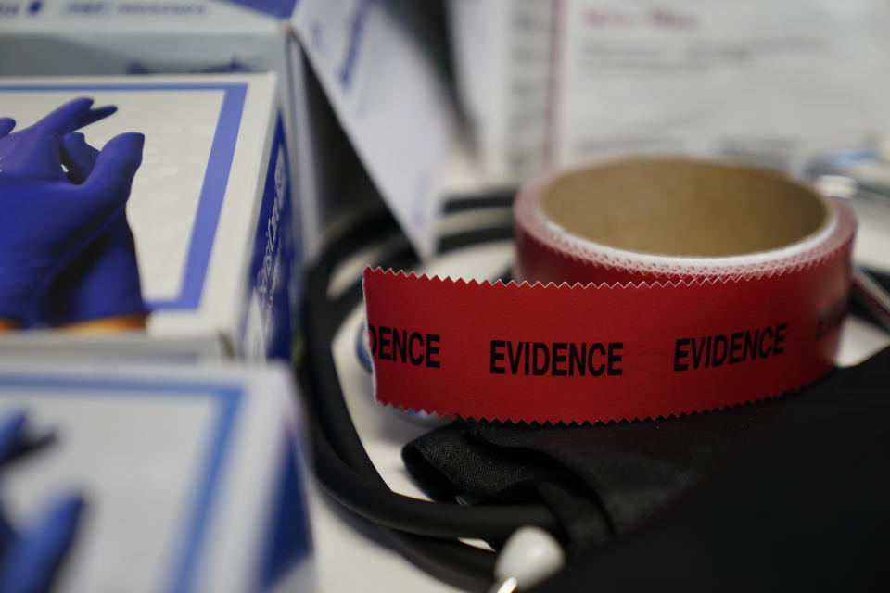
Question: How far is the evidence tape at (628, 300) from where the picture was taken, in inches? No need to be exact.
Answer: 10 in.

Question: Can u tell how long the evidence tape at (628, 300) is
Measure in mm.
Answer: Probably 125 mm.

